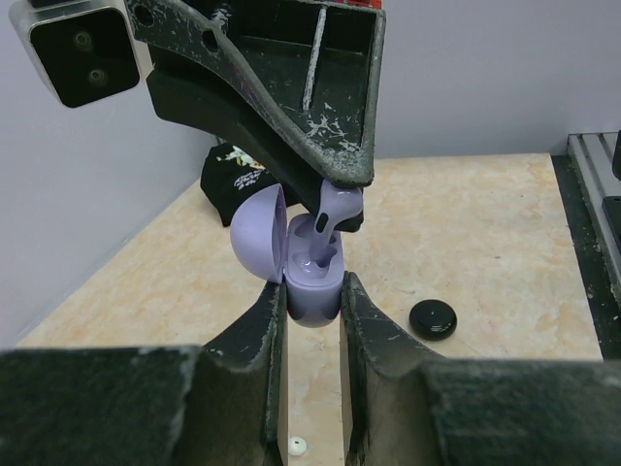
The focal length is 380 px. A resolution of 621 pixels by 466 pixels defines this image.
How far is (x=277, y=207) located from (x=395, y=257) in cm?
39.8

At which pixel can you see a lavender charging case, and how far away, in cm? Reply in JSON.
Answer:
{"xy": [309, 283], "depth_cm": 12.2}

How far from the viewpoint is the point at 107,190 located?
2.173ft

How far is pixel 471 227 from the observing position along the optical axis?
0.527m

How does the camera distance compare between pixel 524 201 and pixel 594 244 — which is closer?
pixel 594 244

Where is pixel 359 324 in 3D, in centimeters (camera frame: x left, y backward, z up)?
(-1.1, -9.4, -2.3)

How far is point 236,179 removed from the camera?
2.227 ft

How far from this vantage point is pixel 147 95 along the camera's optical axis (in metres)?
0.731

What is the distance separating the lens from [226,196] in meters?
0.668

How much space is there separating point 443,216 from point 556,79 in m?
0.315

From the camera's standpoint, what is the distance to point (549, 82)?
2.047 feet

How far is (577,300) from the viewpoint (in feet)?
1.296

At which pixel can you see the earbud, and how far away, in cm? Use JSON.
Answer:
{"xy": [330, 216], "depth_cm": 11.8}

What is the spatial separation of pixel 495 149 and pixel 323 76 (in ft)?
2.217

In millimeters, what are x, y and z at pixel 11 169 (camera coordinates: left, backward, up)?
(425, -523, 90)

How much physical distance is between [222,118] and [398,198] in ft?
1.639

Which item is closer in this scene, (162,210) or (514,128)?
(514,128)

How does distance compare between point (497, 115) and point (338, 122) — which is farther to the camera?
point (497, 115)

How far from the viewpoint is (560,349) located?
0.355m
